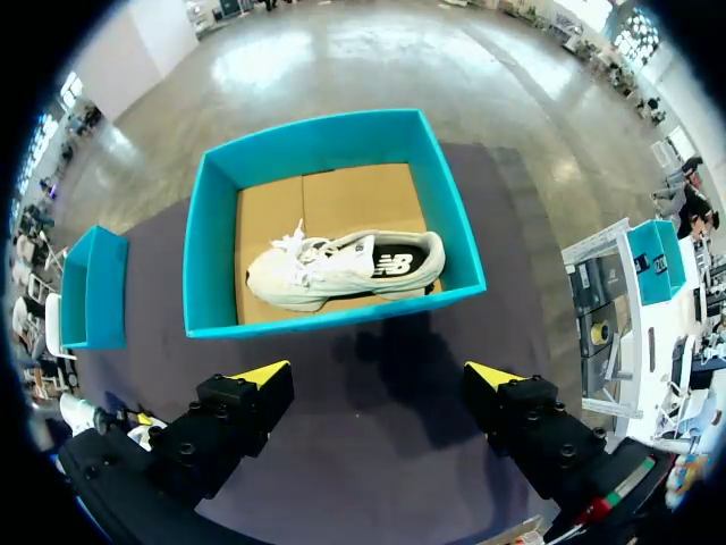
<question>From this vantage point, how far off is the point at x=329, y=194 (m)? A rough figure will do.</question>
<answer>approx. 0.41 meters</answer>
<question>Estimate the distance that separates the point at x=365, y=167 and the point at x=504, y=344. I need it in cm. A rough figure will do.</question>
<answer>approx. 42 centimeters</answer>
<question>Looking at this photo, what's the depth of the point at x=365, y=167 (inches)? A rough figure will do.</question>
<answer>approx. 17 inches</answer>
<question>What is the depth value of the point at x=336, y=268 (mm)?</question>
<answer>approx. 273 millimeters</answer>
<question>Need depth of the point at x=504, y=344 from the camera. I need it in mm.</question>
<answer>approx. 376 millimeters</answer>
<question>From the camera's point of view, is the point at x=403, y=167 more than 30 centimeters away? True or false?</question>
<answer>true</answer>
